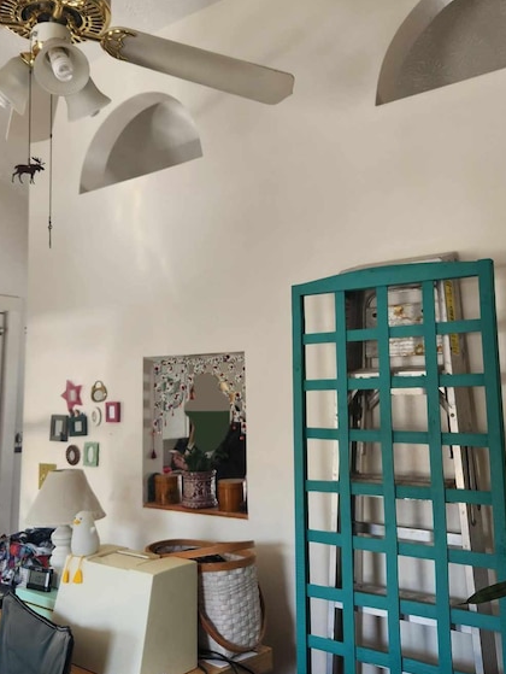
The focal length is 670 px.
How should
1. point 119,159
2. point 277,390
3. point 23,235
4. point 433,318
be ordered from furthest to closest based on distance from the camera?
point 23,235
point 119,159
point 277,390
point 433,318

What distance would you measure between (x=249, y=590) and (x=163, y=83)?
7.09ft

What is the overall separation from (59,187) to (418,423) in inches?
87.0

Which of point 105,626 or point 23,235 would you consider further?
point 23,235

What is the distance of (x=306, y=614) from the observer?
221cm

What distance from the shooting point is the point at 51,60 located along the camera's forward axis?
1.75 metres

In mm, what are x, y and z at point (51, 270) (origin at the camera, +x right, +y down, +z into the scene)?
(-1045, -343, 3410)

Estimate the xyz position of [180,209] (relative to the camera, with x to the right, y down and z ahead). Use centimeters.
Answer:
(-32, -56, 291)

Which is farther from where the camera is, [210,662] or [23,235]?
[23,235]

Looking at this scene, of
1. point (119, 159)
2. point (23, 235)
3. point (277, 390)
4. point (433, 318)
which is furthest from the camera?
point (23, 235)

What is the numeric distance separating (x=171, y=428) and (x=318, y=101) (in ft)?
5.02

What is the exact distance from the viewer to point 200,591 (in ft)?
7.24

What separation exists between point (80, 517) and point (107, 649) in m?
0.45

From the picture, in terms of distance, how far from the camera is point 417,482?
7.02 feet

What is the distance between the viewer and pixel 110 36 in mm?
1808

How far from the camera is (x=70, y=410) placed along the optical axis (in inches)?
126

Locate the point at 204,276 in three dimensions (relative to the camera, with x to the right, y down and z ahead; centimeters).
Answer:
(-21, -25, 280)

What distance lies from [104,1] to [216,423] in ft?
5.86

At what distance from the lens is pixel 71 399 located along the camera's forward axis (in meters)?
3.19

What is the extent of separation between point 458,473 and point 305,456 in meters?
0.49

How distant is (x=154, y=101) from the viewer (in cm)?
316

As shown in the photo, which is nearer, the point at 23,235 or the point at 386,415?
the point at 386,415

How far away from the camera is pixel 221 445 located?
2.91 metres
